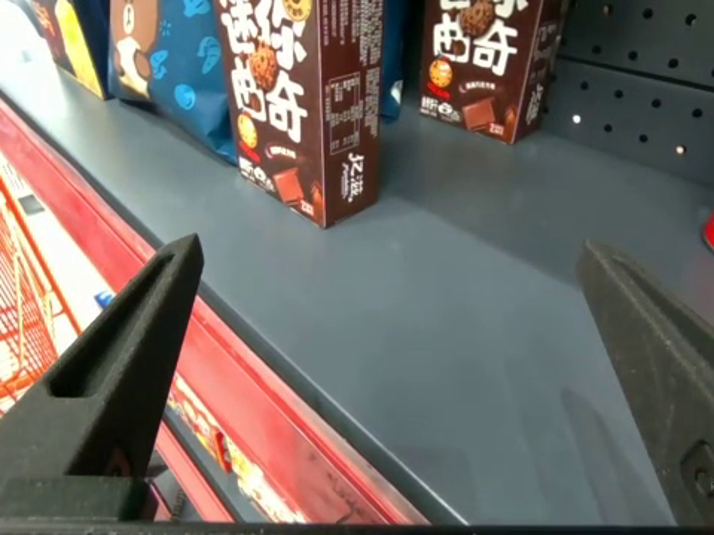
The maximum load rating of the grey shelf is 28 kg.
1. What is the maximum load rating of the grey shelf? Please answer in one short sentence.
The maximum load rating of the grey shelf is 28 kg.
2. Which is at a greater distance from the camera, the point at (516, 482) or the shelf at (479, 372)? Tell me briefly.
The shelf at (479, 372) is further.
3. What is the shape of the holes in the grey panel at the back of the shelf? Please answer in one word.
Round
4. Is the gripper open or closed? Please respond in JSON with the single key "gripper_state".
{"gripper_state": "open"}
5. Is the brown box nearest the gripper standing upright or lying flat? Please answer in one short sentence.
The brown box is standing upright.
